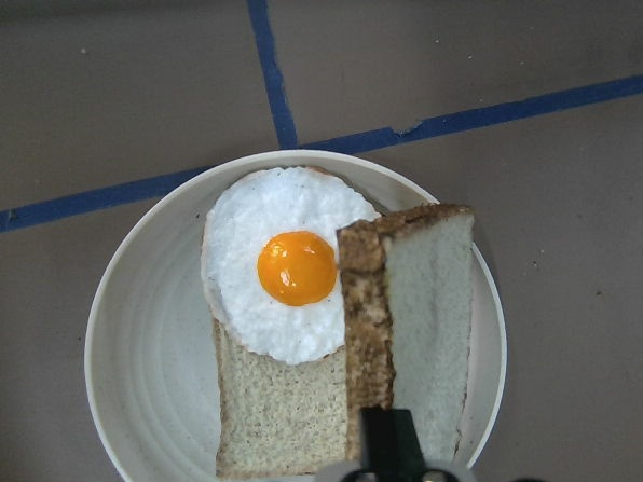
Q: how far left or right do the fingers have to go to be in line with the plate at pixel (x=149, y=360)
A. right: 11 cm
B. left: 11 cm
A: B.
